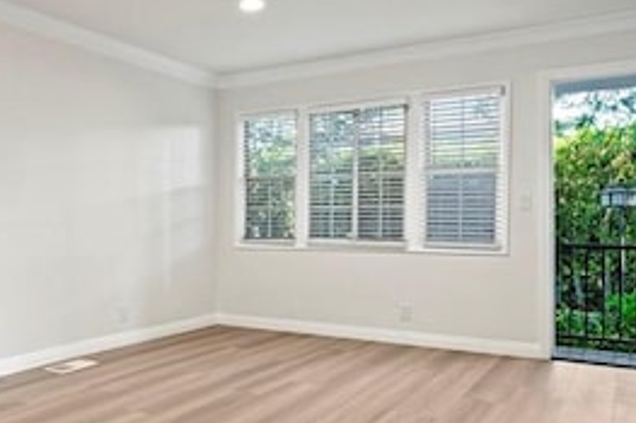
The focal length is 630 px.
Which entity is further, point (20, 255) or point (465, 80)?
point (465, 80)

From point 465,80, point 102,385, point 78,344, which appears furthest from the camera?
point 465,80

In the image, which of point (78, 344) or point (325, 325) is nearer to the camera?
point (78, 344)

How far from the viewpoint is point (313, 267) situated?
5.97 meters

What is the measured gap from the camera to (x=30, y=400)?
3433mm

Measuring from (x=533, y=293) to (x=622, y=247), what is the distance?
1.54 meters

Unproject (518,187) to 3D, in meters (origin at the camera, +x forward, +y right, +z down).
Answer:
(5.22, 1.47, -0.18)

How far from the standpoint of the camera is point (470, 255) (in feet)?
17.6

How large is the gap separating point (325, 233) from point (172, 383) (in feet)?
8.08

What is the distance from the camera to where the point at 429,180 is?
561 cm

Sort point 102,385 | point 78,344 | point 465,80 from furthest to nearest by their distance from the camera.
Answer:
point 465,80
point 78,344
point 102,385

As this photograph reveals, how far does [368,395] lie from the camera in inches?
155

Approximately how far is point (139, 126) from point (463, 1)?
2735mm

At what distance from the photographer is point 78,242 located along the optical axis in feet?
15.1

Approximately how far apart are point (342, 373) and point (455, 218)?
1766 millimetres

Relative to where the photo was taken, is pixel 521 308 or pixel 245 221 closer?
pixel 521 308

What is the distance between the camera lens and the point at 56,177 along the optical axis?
4410mm

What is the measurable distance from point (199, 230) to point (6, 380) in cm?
264

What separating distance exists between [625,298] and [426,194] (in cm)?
223

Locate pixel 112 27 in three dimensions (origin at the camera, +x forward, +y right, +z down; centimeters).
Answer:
(464, -162, -142)

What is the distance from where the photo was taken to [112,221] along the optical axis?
16.3 ft

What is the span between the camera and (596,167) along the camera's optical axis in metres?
7.00

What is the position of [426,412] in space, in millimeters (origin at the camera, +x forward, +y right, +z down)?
(3662, 555, 1120)
